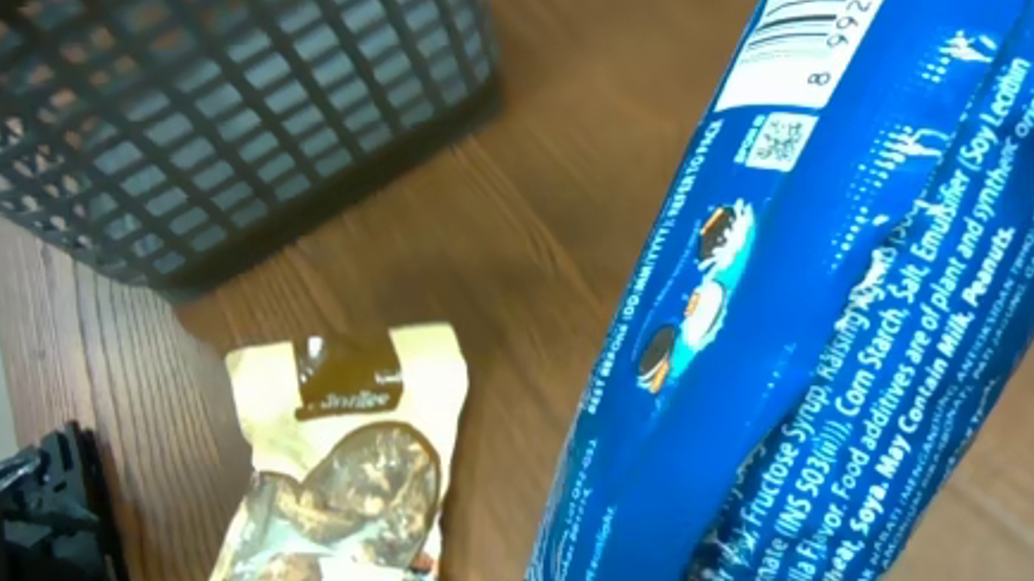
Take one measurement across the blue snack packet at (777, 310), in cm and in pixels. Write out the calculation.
True span: about 3.8 cm
Edges: (652, 234), (973, 430)
Span in pixels = sqrt((973 - 652)^2 + (430 - 234)^2) = 376 px
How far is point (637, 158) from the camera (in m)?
0.587
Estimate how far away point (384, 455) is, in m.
0.478
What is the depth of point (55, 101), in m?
0.452
